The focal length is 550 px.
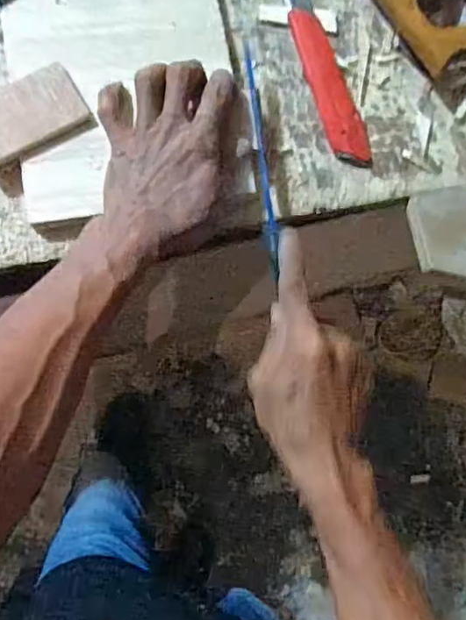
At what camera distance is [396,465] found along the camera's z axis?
51.05 inches

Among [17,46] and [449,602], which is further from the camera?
[449,602]

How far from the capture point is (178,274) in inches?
48.62

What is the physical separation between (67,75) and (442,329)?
1.134 meters

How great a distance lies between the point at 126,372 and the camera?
1.227m

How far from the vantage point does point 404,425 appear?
130.7cm

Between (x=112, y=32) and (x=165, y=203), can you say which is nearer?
(x=165, y=203)

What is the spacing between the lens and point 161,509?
1.223 meters

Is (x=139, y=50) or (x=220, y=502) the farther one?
(x=220, y=502)

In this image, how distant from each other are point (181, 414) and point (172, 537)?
26.4cm

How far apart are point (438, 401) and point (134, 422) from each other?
71.3 cm

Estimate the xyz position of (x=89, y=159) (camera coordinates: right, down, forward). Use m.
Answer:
(-0.107, -0.112, 0.409)

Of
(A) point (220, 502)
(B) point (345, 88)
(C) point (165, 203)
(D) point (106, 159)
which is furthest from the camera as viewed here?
(A) point (220, 502)

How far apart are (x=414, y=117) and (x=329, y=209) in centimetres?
11.2

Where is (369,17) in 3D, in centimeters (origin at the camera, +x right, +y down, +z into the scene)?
(11.9, -25.6, 48.5)

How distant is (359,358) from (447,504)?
389mm

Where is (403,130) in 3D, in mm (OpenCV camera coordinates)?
(144, -153, 473)

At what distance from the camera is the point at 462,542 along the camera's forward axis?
129.5 centimetres

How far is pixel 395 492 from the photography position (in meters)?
1.279

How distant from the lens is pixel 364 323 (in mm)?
1320

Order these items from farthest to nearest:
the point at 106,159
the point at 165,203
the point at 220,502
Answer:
the point at 220,502 > the point at 106,159 > the point at 165,203

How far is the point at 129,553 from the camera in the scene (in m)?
0.605
